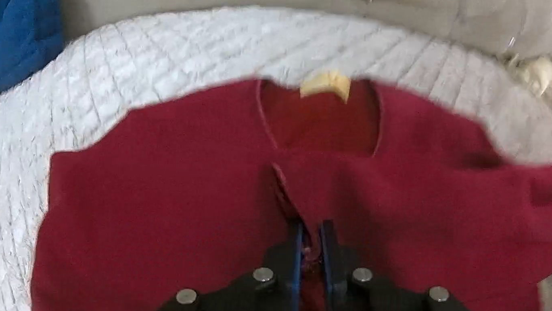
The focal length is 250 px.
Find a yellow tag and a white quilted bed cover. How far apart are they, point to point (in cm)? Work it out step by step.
Yellow tag: pixel (328, 82), depth ≈ 18.8 cm
White quilted bed cover: pixel (137, 62), depth ≈ 21.0 cm
Gap across the image ≈ 21.0 cm
Depth gap = 21.0 − 18.8 = 2.2 cm
Straight-line distance = √(gap across the image² + depth gap²) = √(21.0² + 2.2²) = 21.1 cm
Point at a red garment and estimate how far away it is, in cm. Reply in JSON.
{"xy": [171, 204], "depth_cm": 12.3}
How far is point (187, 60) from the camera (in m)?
0.214
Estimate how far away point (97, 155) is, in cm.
13.5
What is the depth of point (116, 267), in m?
0.097
